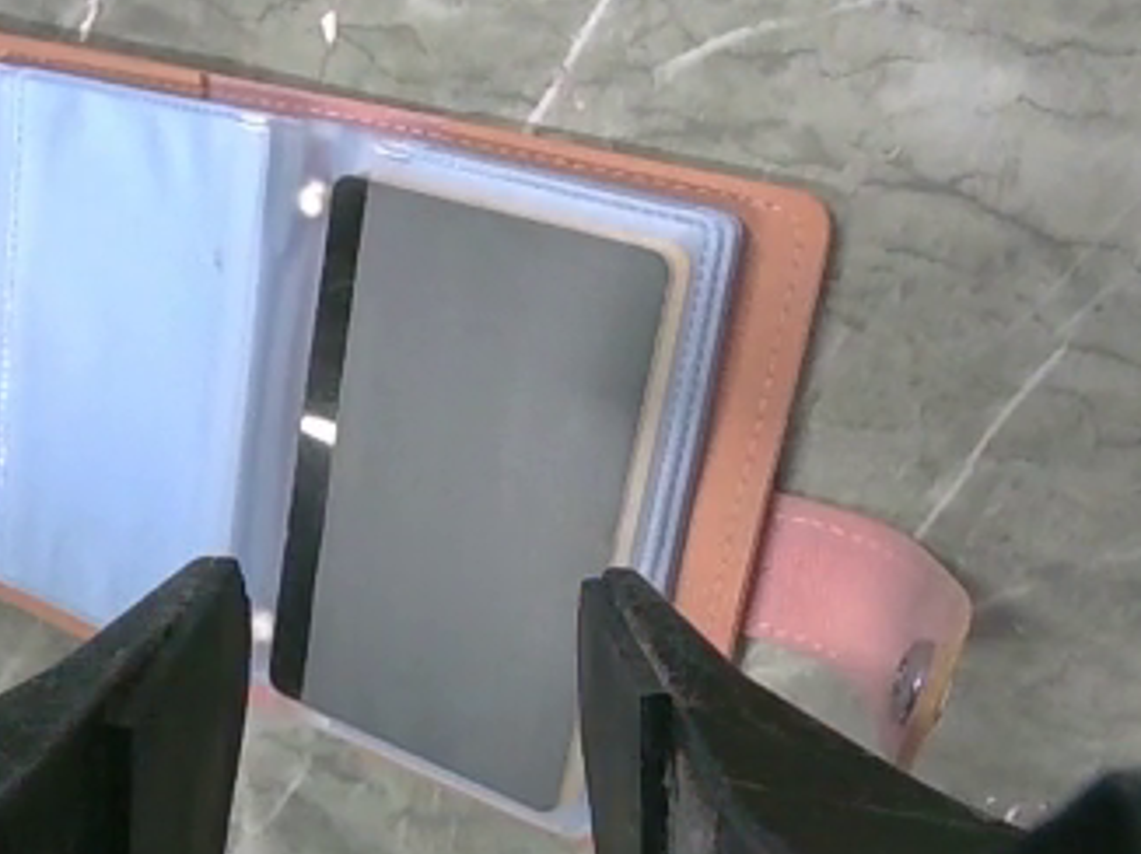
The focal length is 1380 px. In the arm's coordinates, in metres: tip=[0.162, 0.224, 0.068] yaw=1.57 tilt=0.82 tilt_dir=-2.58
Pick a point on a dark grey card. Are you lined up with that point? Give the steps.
Dark grey card: pixel (502, 330)
Where the gripper would land, going straight down: (620, 480)
Gap right in the image ≈ -0.019 m
Gap up in the image ≈ 0.019 m
Image right, in the arm's axes = (cos(yaw), sin(yaw)) = (cos(1.57), sin(1.57)) = (0.001, 1.000)
Image up, in the arm's axes = (-sin(yaw), cos(yaw)) = (-1.000, 0.001)
Move = gap right × image right + gap up × image up = -0.019 × (0.001, 1.000) + 0.019 × (-1.000, 0.001) = (-0.019, -0.019) m
Goal = tip + move = (0.162, 0.224) + (-0.019, -0.019) = (0.143, 0.205) m
Length of the move = √((-0.019)² + (-0.019)²) = 0.027 m
Lined up (within 0.02 m)? 0.027 ≥ 0.02, so no
